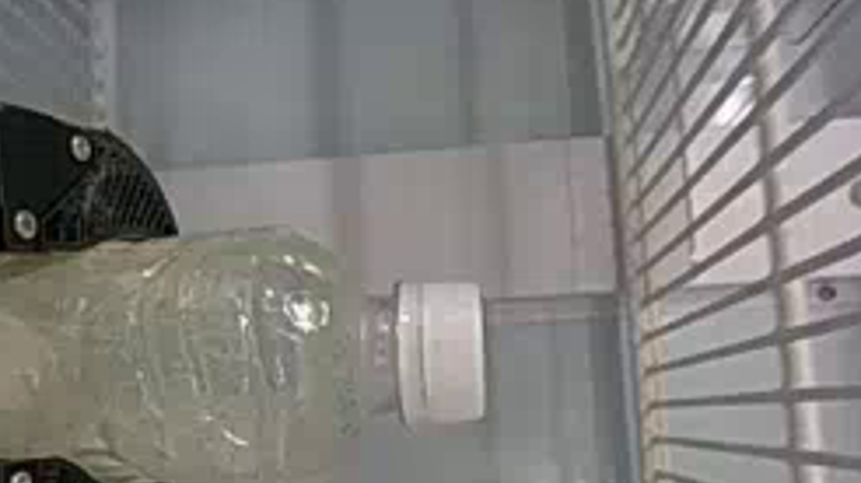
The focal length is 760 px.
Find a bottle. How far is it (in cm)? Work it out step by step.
Pixel: (183, 362)
Edge pixels: (126, 241), (136, 479)
Apparent span = sqrt((136 - 126)^2 + (479 - 241)^2) = 238 px
Physical span ≈ 4.9 cm
Distance from the camera = focal length * physical span / apparent span = 760 * 4.9 / 238 = 15.6 cm
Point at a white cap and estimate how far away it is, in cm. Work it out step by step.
Pixel: (442, 309)
Edge pixels: (441, 285), (441, 421)
Apparent span = 421 - 285 = 136 px
Physical span ≈ 2.9 cm
Distance from the camera = focal length * physical span / apparent span = 760 * 2.9 / 136 = 16.2 cm
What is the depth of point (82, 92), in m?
0.413
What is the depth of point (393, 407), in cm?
16.4
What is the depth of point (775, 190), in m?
0.221
